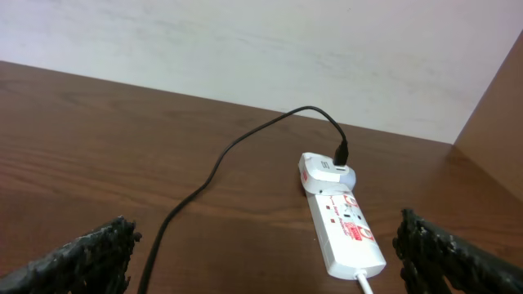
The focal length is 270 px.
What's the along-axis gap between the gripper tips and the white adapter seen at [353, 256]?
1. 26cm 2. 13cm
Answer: 2
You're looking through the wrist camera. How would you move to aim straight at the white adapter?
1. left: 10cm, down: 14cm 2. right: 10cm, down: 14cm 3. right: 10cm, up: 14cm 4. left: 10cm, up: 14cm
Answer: 2
